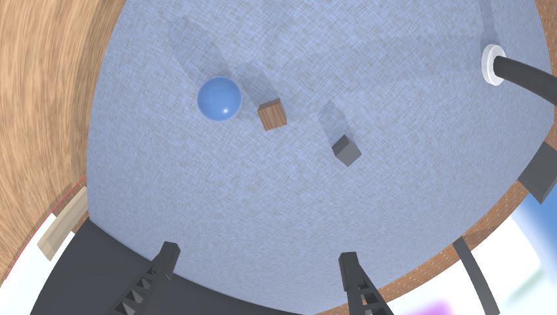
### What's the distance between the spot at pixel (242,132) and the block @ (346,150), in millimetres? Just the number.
177

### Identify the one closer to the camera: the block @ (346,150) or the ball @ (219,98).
ball

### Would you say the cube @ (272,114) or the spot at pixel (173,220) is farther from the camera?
spot at pixel (173,220)

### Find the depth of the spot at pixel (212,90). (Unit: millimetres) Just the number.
247

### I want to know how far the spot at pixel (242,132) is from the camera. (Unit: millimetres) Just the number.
343

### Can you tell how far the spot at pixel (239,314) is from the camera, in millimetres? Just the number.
698

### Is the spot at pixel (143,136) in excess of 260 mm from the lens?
yep

